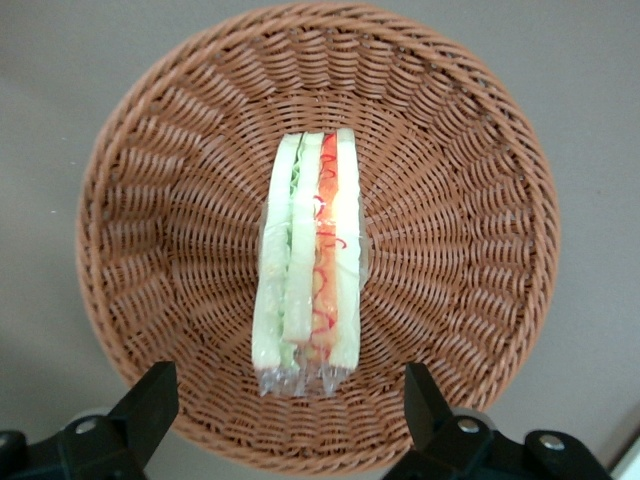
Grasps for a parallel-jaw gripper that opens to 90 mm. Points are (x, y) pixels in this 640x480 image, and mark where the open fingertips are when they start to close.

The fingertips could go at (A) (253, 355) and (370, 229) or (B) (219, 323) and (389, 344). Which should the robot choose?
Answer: B

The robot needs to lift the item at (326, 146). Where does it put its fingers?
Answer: [[222, 287], [396, 296]]

